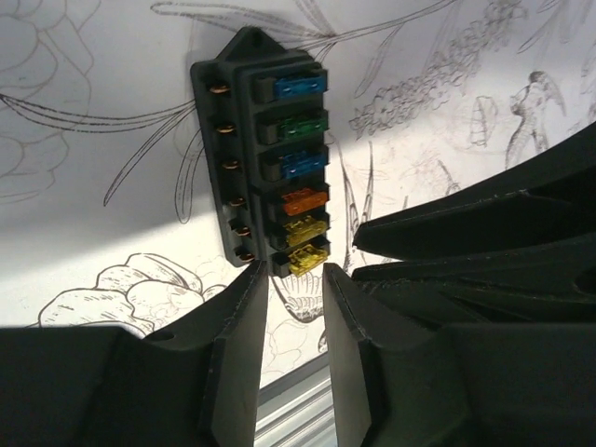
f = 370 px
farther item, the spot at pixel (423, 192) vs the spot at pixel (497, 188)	The spot at pixel (423, 192).
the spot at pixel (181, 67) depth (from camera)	0.136 m.
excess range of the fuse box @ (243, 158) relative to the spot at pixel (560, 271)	0.038 m.
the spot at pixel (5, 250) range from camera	0.126 m.
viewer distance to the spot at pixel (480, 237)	0.141 m.
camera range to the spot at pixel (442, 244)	0.150 m.
